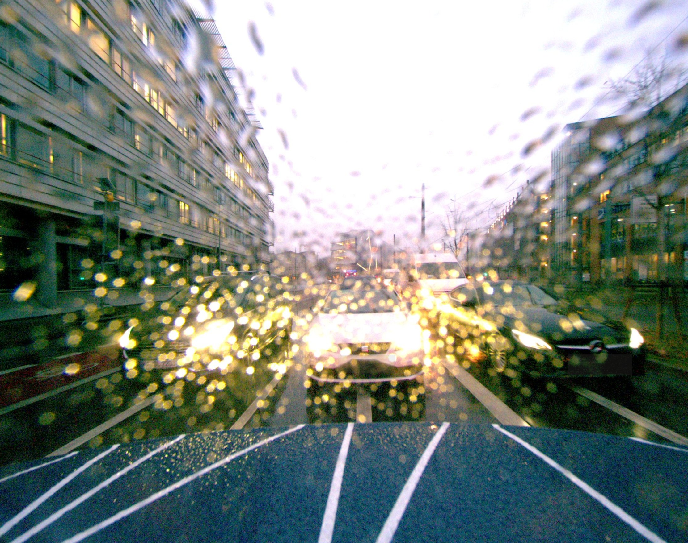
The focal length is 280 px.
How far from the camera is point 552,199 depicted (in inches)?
2478

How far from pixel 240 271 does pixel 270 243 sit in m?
16.2

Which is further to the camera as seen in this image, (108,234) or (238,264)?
(238,264)

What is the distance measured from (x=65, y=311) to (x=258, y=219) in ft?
103

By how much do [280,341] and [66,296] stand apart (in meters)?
12.3

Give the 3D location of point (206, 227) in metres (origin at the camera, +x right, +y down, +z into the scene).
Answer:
(-12.02, -3.84, 25.29)

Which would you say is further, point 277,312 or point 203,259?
point 203,259

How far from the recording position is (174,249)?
22138 mm

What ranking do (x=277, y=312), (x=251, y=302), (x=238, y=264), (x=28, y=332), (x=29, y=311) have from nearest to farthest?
(x=251, y=302) → (x=277, y=312) → (x=28, y=332) → (x=29, y=311) → (x=238, y=264)

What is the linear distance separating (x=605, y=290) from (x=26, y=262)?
33.8 metres

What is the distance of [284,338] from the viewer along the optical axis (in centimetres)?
738

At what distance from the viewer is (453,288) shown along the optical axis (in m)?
9.84

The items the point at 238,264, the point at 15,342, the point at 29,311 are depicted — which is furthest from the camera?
the point at 238,264

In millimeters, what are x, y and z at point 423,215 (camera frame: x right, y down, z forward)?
(6949, -4822, 24379)

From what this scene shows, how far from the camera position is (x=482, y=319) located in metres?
4.69

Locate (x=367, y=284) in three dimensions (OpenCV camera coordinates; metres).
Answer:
(1.06, 0.60, 12.34)

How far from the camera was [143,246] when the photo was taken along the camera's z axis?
1767 centimetres

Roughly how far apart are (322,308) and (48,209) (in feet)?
43.6

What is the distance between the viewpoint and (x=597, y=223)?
47809 mm

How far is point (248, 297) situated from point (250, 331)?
0.71 m

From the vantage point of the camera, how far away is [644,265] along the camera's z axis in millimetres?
37285

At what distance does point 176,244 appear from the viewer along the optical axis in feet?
72.3

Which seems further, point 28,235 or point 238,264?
point 238,264
